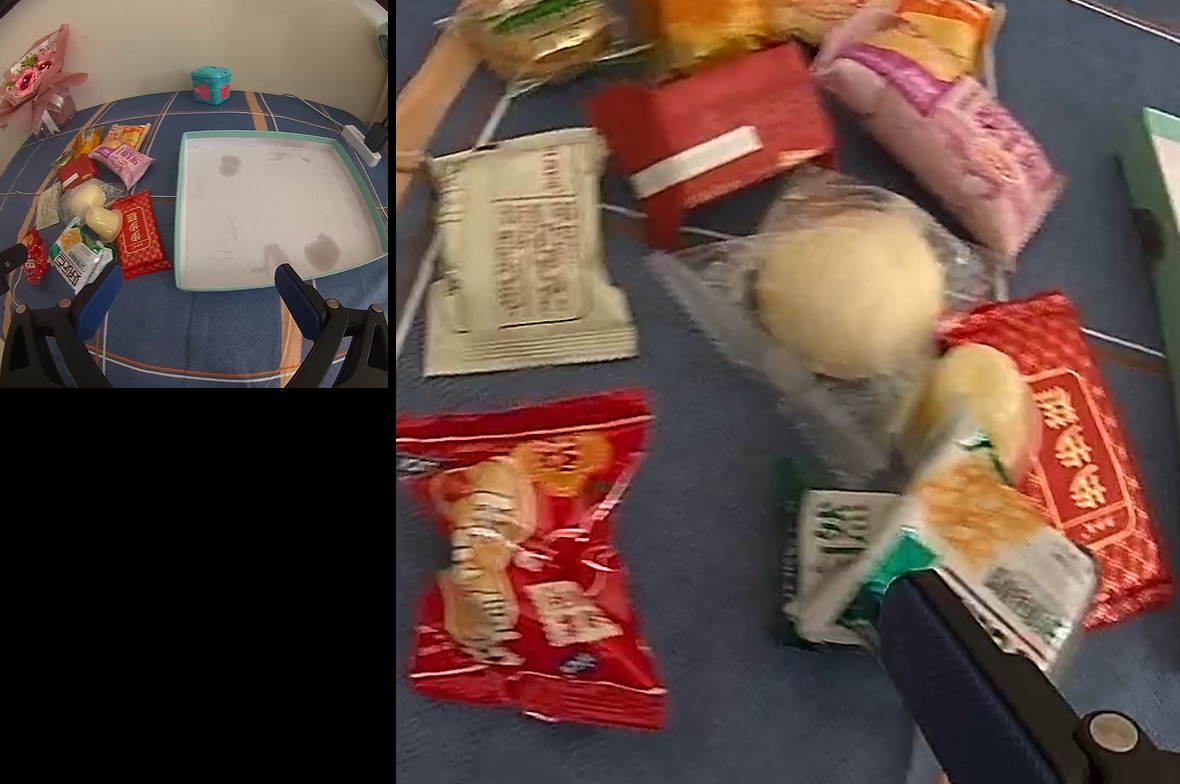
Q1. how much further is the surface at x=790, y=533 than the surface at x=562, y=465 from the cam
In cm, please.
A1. about 4.8 centimetres

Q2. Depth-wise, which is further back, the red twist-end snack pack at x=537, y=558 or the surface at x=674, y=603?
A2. the surface at x=674, y=603

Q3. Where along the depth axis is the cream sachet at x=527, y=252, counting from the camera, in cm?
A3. about 23.4 centimetres

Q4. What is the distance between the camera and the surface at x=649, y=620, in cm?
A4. about 21.2 centimetres

